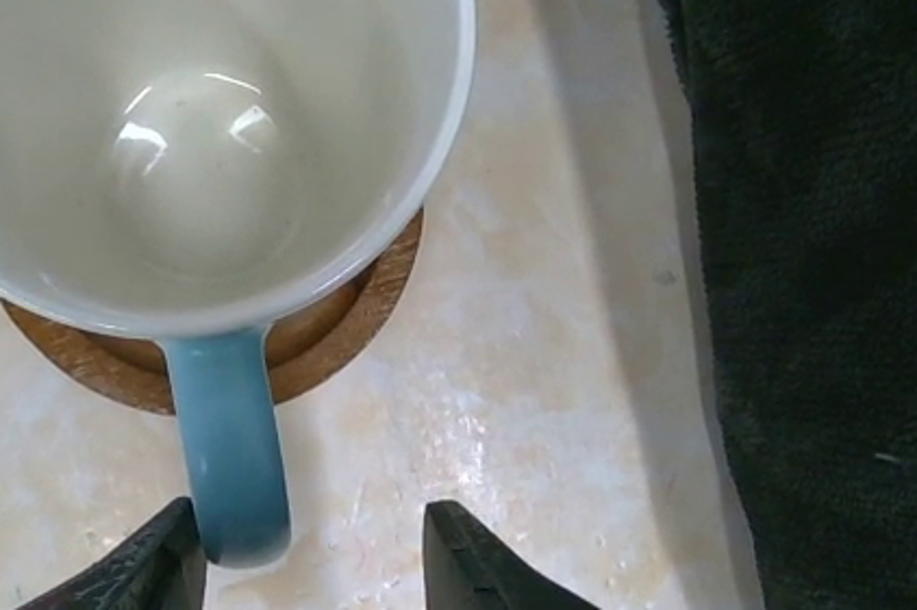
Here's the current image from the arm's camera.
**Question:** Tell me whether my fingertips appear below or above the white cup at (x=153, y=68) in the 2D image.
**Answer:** below

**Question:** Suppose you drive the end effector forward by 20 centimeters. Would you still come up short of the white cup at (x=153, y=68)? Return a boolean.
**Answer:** false

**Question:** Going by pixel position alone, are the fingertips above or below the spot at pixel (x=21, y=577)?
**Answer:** above

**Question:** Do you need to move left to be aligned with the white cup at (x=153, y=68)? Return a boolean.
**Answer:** true

